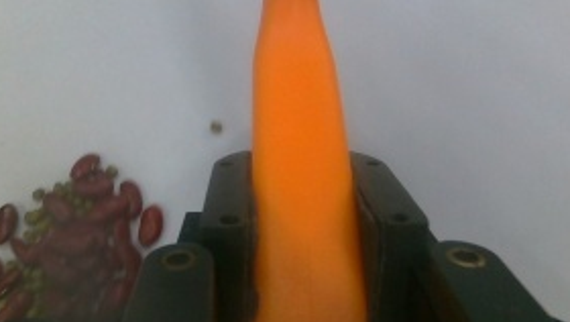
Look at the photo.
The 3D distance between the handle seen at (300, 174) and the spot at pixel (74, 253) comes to 106 millimetres.
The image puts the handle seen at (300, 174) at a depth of 88 millimetres.
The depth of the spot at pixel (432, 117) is 189 millimetres.
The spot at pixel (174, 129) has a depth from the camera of 182 millimetres.
